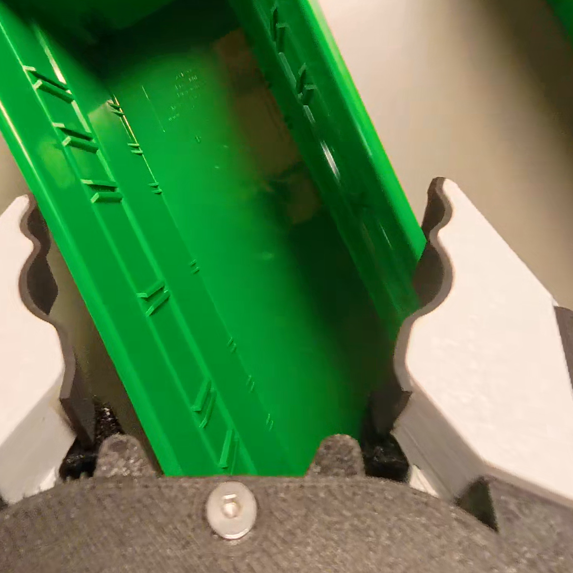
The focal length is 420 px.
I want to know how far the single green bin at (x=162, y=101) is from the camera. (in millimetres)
~204 millimetres

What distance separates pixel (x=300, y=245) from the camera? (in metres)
~0.224 metres

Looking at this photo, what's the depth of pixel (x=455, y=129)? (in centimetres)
~21.6 centimetres

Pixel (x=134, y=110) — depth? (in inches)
~8.1 inches

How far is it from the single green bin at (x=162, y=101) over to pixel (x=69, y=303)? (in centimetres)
~12.4 centimetres

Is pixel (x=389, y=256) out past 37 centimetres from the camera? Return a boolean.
false

